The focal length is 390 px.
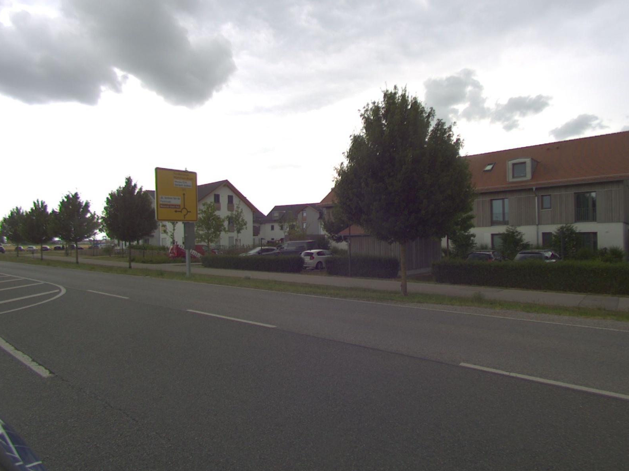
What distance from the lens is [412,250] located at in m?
23.4

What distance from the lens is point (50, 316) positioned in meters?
8.10

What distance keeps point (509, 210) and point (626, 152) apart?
28.2ft

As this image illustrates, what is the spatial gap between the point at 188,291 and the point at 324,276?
1262 cm

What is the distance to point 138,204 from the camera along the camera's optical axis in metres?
30.1

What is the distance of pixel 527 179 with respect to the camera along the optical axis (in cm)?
3131

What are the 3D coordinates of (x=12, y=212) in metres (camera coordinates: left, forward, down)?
(41.66, 54.31, -3.01)

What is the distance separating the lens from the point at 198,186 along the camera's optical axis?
2255cm

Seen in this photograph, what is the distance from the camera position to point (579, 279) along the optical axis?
1560 centimetres

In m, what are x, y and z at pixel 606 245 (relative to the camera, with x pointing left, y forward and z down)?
(-20.67, 27.91, 0.70)

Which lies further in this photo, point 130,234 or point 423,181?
point 130,234

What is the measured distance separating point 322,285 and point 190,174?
993 cm

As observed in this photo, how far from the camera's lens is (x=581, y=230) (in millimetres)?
28860

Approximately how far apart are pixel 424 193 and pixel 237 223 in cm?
4039

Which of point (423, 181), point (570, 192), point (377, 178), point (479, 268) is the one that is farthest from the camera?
point (570, 192)

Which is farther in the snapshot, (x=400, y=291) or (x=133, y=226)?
(x=133, y=226)

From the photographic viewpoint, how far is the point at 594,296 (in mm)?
14183

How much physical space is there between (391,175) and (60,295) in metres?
10.6

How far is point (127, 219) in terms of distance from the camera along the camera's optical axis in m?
29.4

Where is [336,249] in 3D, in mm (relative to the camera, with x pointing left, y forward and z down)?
(-2309, 41281, 1415)

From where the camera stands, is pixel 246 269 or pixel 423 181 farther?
pixel 246 269

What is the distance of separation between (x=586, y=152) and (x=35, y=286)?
3675cm

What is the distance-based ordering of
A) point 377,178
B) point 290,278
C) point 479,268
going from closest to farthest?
point 377,178 < point 479,268 < point 290,278
